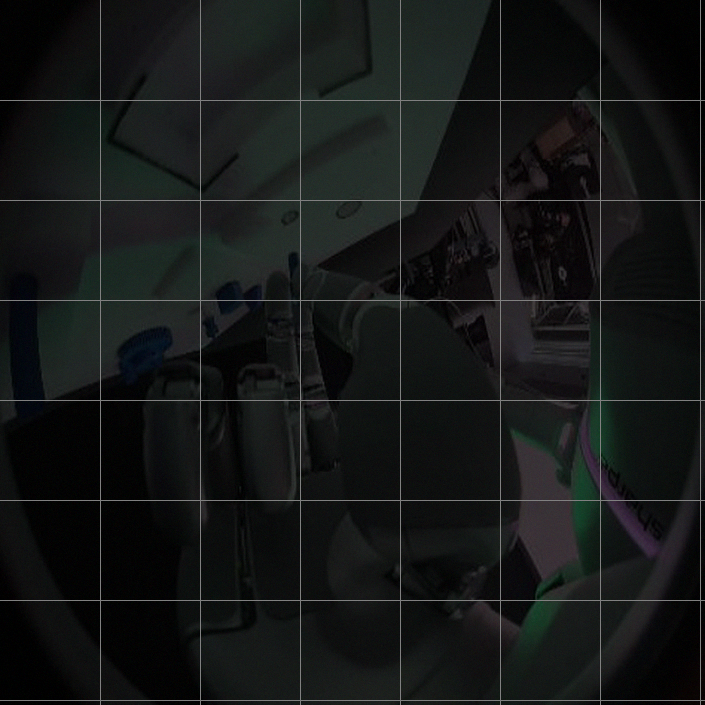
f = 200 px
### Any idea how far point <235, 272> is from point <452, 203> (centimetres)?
30.9

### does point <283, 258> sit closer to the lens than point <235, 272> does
nope

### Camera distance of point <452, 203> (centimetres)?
25.8

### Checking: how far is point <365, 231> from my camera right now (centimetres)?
21.9

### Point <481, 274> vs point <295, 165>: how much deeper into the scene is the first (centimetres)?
123.5

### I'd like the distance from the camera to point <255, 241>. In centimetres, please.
12.6

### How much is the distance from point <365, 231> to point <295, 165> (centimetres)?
14.7

